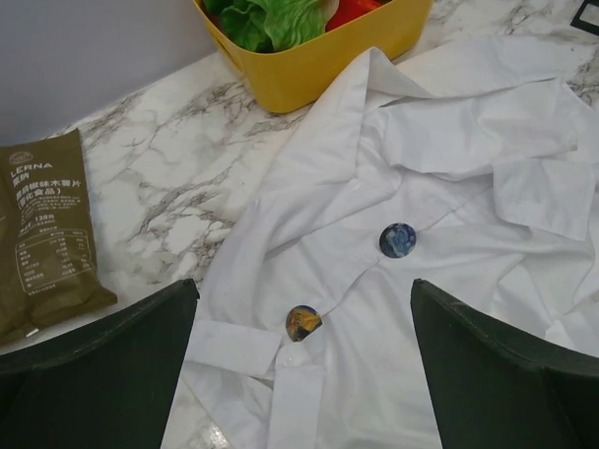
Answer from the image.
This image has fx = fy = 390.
Measuring sideways from the shirt button at (397,241), which edge of the frame, right or left, could a ruler reach in the shortest distance?
Answer: right
Scanning the camera image from right to left, does the shirt button at (397,241) show up later than the gripper?
Answer: no
